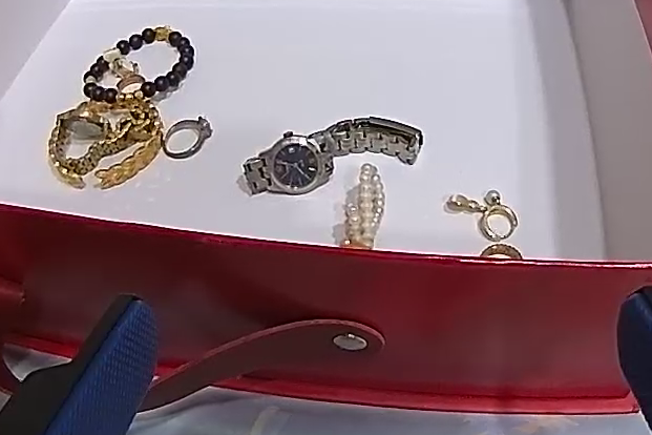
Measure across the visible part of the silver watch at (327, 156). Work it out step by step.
Real span ≈ 8.1 cm
Endpoints: (242, 177), (421, 134)
Span in pixels = sqrt((421 - 242)^2 + (177 - 134)^2) = 184 px
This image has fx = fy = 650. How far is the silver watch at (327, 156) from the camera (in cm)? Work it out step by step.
Depth = focal length * real span / span in pixels = 650 * 8.1 / 184 = 28.6 cm
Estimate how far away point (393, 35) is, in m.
0.34
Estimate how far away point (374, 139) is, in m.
0.29
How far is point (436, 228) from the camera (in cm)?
26.2
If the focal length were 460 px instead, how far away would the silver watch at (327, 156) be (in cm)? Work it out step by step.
Depth = focal length * real span / span in pixels = 460 * 8.1 / 184 = 20.2 cm
